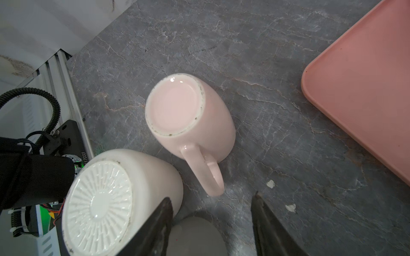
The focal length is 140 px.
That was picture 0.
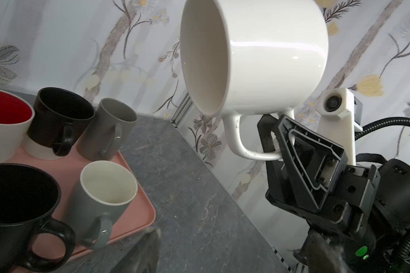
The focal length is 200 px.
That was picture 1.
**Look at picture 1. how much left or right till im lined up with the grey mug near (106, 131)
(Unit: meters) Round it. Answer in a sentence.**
The side-to-side move that centers the gripper on the grey mug near (106, 131) is 0.26 m left.

